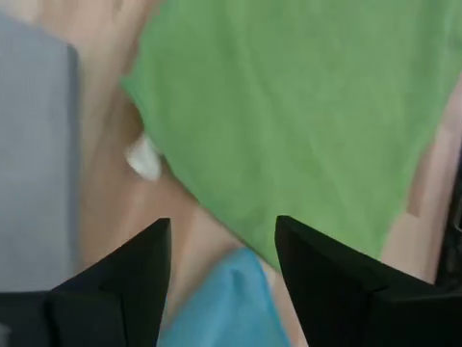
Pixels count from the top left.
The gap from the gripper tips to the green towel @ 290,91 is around 0.182 m.
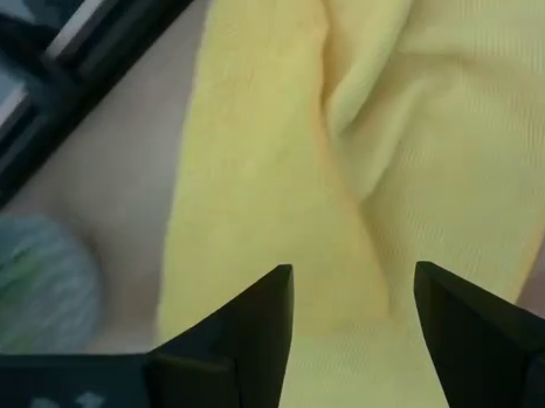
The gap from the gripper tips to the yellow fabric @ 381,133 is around 0.081 m.
